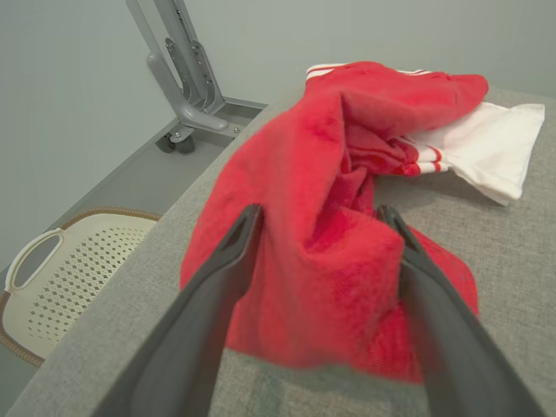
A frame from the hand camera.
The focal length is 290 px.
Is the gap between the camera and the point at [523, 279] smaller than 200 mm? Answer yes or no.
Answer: Yes
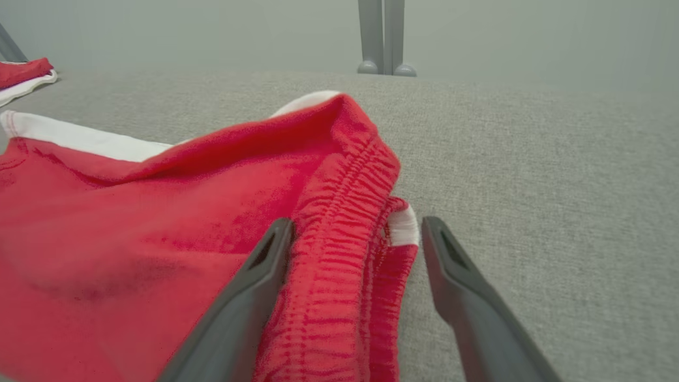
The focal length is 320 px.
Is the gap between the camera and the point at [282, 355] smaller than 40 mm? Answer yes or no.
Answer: No
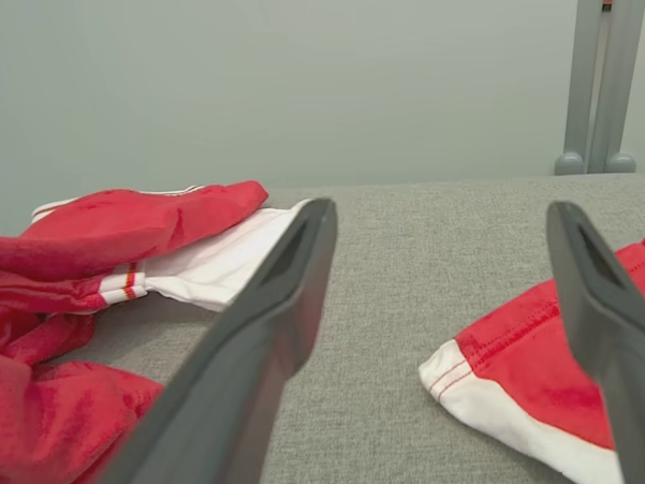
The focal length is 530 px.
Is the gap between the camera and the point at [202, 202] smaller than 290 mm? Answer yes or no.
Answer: No
